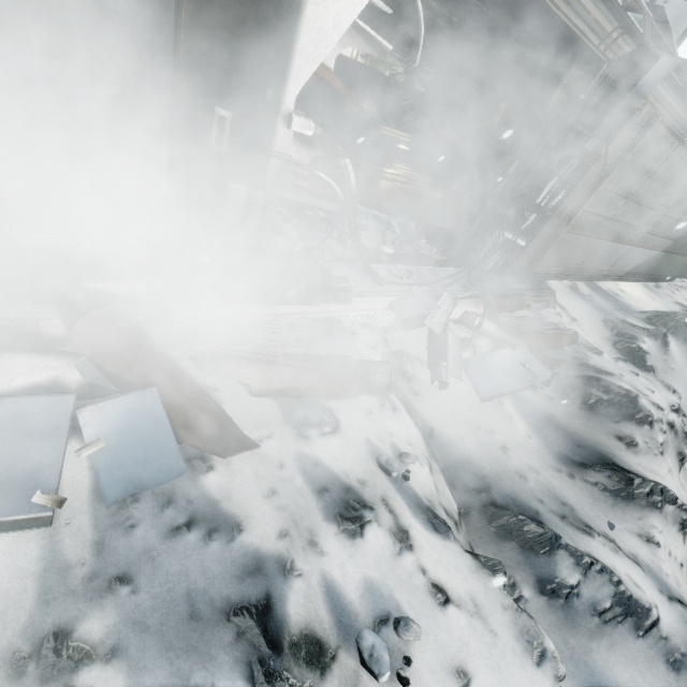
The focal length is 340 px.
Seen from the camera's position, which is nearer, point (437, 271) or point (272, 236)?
point (272, 236)

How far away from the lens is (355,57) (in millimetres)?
10117

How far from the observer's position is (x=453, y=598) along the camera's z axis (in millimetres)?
1808

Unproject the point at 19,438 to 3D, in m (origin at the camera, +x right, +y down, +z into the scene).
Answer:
(-1.62, 0.48, 1.72)

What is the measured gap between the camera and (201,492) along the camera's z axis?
6.19 ft

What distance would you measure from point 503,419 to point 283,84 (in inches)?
139

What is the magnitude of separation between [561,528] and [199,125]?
13.2ft

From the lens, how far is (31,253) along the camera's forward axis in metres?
2.17

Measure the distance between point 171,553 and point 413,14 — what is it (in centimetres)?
1250

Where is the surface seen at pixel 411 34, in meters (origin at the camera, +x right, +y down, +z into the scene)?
(2.06, -9.32, 10.38)

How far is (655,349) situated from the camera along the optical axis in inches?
256

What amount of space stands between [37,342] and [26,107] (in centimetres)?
144

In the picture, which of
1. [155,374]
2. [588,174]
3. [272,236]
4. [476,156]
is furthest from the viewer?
[476,156]

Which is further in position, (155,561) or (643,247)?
(643,247)

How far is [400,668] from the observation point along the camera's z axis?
148 cm

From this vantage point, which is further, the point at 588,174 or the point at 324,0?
the point at 588,174

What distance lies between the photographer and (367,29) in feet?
6.65

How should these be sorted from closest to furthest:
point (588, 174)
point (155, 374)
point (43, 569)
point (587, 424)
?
point (43, 569) → point (155, 374) → point (587, 424) → point (588, 174)

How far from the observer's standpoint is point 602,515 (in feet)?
10.2

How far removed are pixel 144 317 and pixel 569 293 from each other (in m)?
7.88

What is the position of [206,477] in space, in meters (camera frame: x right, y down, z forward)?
(-0.78, 0.76, 1.95)

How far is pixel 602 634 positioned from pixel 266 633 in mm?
2513

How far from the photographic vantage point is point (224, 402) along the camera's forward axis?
237 cm
